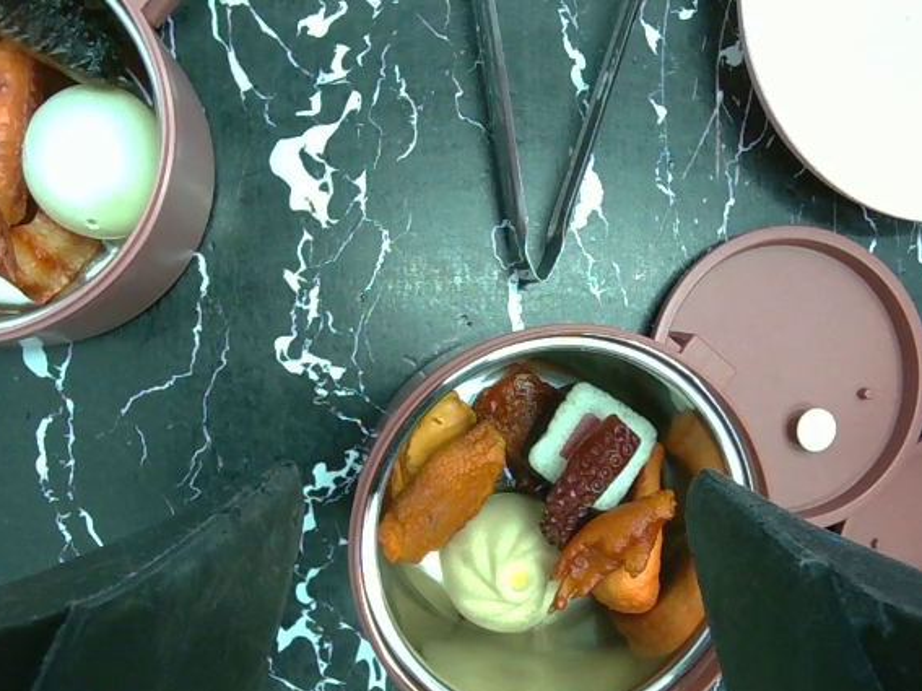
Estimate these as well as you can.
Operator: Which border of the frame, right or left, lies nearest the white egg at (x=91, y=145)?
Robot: Left
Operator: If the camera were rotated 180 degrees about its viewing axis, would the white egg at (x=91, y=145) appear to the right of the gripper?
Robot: Yes
